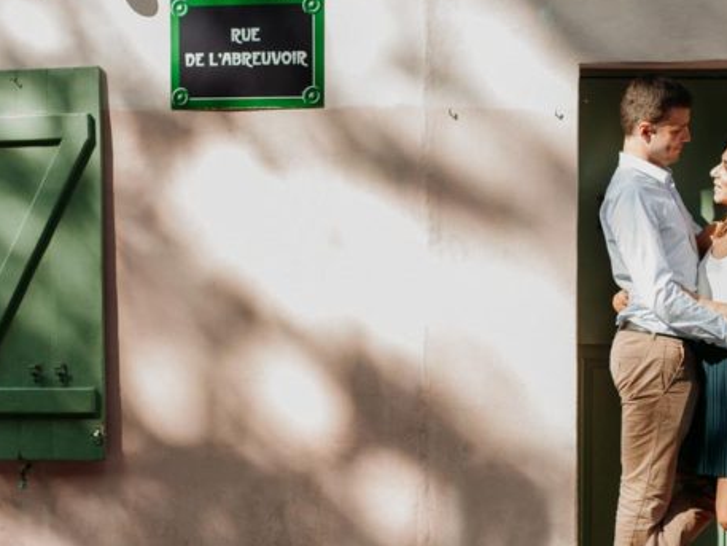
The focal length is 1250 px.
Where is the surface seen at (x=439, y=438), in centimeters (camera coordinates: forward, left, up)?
(426, -26, -57)

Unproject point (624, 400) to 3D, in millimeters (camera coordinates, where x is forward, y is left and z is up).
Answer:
(3965, -834, -407)

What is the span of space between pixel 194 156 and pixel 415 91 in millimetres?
803

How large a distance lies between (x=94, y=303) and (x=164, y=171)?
1.69 feet

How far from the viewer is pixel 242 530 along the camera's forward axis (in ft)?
14.4

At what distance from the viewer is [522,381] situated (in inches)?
166

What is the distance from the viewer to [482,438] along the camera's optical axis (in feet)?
13.9

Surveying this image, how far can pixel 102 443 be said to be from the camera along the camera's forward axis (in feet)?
14.3

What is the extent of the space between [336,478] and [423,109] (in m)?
1.31

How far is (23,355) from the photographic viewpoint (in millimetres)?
4369

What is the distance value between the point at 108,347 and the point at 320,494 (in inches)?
35.6

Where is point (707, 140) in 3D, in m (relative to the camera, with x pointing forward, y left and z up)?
(4.35, -1.21, 0.46)

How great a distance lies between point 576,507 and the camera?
4.25 meters

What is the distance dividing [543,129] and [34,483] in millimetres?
2187

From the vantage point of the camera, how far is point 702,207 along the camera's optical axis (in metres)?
4.36

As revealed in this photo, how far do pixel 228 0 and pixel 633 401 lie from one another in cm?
191

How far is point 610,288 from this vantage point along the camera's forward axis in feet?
14.5

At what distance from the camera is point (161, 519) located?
444 cm
